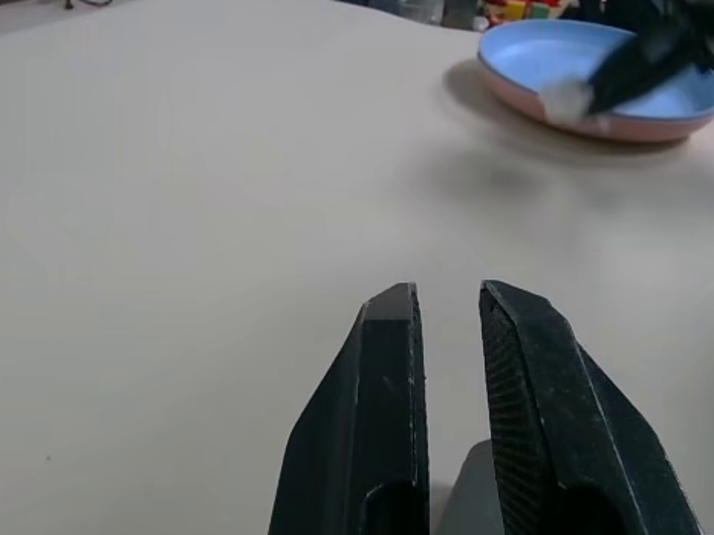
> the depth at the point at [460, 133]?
40.4 cm
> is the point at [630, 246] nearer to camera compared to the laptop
I'd need a view that shows the laptop, and this one doesn't.
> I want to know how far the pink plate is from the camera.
40.6 cm
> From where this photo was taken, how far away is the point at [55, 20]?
53.5 cm
